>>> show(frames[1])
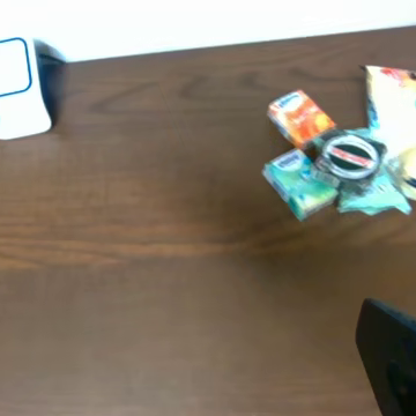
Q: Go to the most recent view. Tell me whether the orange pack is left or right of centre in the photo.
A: right
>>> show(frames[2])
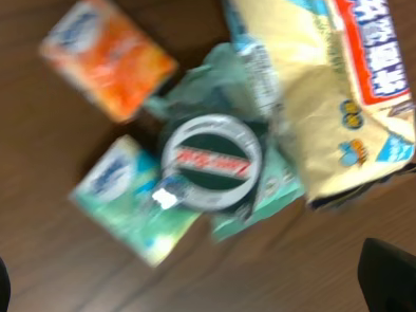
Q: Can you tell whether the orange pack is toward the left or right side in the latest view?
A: left
